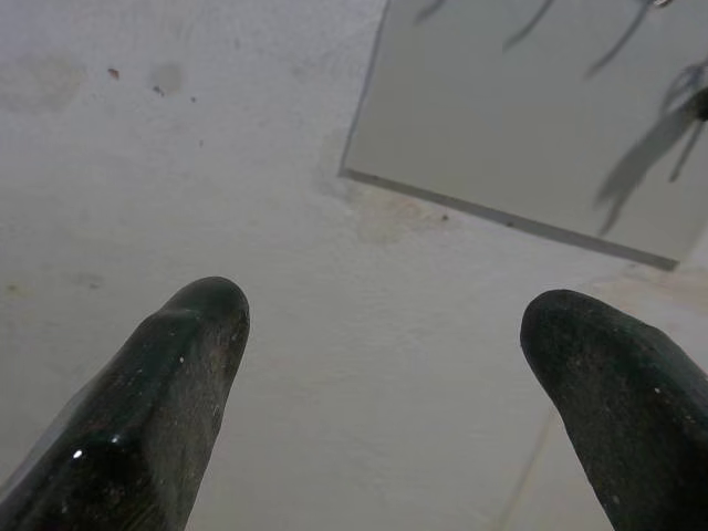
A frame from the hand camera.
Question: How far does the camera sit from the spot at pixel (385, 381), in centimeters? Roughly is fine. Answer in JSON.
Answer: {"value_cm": 44}

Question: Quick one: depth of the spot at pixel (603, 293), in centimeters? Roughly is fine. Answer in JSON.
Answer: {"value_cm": 39}

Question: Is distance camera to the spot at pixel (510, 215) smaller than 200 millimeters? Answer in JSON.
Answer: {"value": false}

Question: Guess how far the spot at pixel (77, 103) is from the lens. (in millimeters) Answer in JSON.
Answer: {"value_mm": 348}

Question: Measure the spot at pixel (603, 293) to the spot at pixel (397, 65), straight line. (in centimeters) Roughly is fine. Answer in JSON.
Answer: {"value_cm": 26}

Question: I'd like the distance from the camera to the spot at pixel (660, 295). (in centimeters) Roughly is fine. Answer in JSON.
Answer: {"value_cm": 39}

